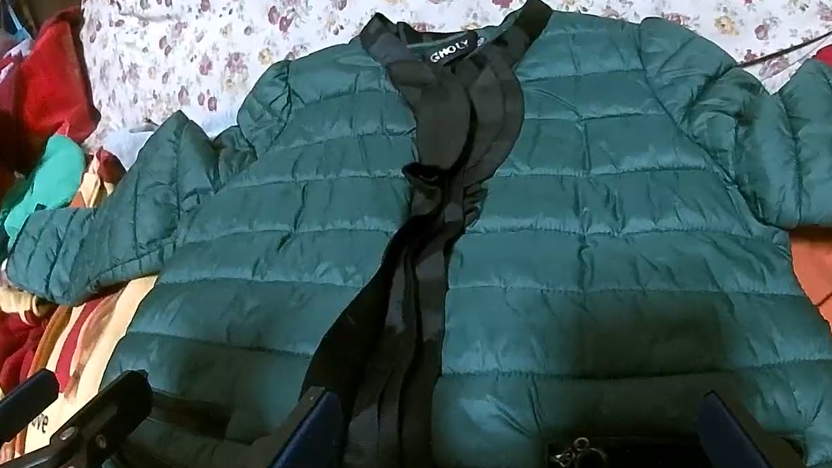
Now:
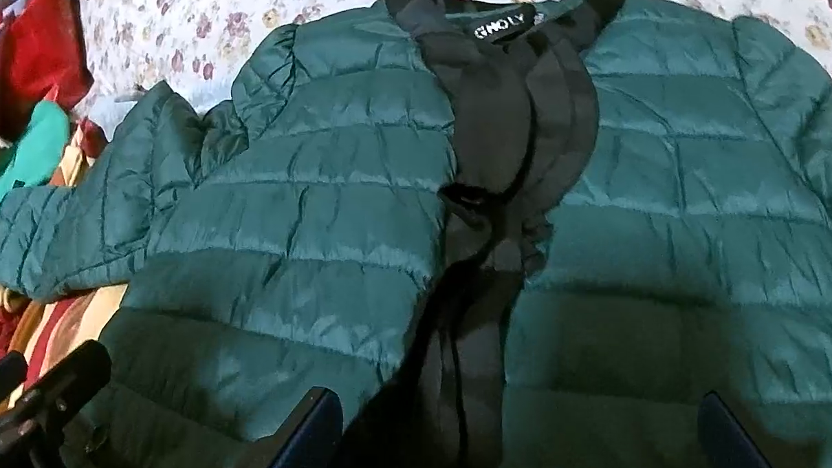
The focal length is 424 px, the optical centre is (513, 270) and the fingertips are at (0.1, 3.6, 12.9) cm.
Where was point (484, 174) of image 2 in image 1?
[436, 160]
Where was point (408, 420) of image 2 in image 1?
[380, 323]
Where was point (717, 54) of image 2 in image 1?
[622, 52]
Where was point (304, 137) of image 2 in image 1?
[303, 149]
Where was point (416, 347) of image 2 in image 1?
[385, 270]
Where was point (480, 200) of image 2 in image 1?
[434, 178]
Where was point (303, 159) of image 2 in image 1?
[303, 164]
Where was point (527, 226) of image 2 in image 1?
[467, 192]
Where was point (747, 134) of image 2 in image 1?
[643, 110]
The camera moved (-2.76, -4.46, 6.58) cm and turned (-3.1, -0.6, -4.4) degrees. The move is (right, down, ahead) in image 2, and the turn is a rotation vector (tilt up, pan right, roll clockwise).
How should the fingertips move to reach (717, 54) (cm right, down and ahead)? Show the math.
In image 1: (622, 52)
Lens distortion: too large to triangulate
Depth by eye ≈ 22.8 cm
Right of the camera ≈ 13.4 cm
Down from the camera ≈ -14.1 cm
From the fingertips = (right, down, depth) - fingertips = (13.4, -14.1, 22.8) - (0.1, 3.6, 12.9) = (13.3, -17.7, 9.9) cm
Between the fingers? no
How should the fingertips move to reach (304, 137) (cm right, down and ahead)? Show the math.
In image 1: (303, 149)
Lens distortion: too large to triangulate
Depth by eye ≈ 24.4 cm
Right of the camera ≈ -13.7 cm
Down from the camera ≈ -8.7 cm
From the fingertips = (right, down, depth) - fingertips = (-13.7, -8.7, 24.4) - (0.1, 3.6, 12.9) = (-13.8, -12.3, 11.5) cm
Between the fingers? no
